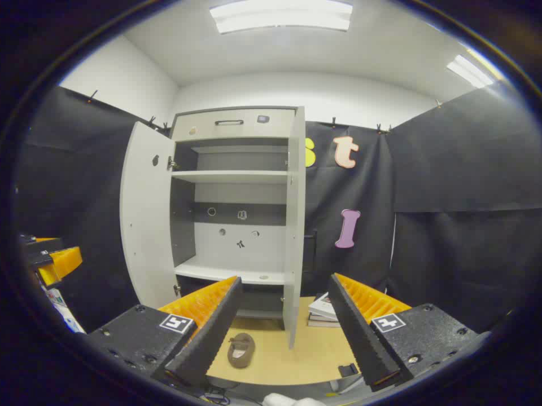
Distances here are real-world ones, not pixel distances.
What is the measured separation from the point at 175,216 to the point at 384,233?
1.292 meters

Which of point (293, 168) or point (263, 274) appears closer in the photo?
point (293, 168)

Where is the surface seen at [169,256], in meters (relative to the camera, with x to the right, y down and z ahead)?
(-0.417, 0.242, 0.610)

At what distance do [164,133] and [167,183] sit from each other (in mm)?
868

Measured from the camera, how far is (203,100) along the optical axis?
148.3 centimetres

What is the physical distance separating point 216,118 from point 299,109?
1.290 feet

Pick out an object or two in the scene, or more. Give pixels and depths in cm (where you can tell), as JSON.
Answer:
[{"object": "shoe cabinet", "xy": [236, 197], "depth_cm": 92.8}, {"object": "bench", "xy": [309, 355]}]

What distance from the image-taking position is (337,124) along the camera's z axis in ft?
3.928

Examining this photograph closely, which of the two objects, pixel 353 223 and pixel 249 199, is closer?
pixel 249 199

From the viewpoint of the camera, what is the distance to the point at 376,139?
113.8 centimetres

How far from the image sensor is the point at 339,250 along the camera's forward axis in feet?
3.662

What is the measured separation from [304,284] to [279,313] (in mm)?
544

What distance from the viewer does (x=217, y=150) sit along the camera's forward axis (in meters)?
0.850

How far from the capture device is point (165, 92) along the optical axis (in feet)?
4.484

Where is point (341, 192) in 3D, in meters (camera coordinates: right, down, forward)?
(0.483, -0.088, 1.153)

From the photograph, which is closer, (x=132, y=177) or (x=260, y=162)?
(x=132, y=177)

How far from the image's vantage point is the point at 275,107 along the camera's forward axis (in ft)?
2.132

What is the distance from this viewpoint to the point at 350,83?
1.295m
